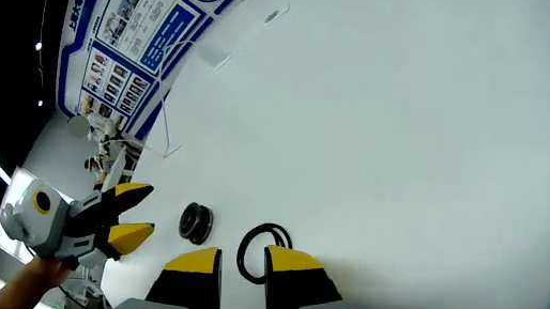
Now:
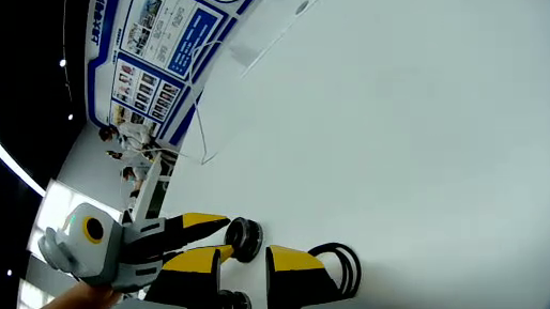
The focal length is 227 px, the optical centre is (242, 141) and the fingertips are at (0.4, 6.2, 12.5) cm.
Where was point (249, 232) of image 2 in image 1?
[201, 216]
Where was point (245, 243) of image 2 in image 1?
[197, 226]
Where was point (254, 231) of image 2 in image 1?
[205, 216]
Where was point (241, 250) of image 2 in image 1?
[192, 232]
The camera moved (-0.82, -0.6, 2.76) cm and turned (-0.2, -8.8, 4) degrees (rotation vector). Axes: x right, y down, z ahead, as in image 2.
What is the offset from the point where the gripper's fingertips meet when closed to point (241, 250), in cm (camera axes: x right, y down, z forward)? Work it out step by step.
Same point in image 1: (192, 232)
Lens distortion: too large to triangulate
Depth by eye ≈ 18.4 cm
Right of the camera ≈ -0.1 cm
Down from the camera ≈ 9.6 cm
From the fingertips = (right, down, depth) - fingertips = (-0.1, 9.6, 18.4) - (0.4, 6.2, 12.5) = (-0.5, 3.4, 5.9) cm
Would the fingertips close on that exact spot? no
